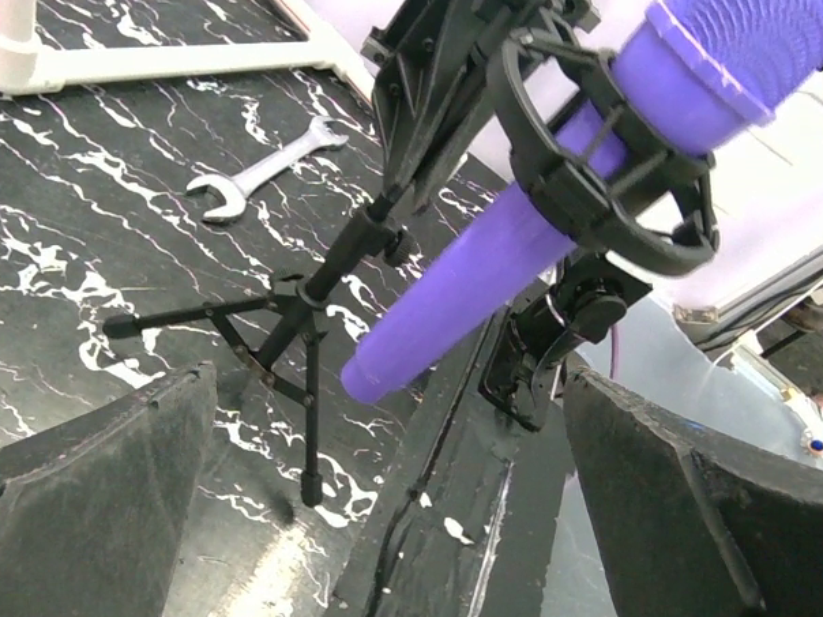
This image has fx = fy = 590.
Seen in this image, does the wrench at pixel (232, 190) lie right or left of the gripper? left
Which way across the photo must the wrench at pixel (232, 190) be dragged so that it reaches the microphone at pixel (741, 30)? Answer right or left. right
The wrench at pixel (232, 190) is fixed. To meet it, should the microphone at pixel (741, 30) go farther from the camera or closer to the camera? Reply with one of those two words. farther
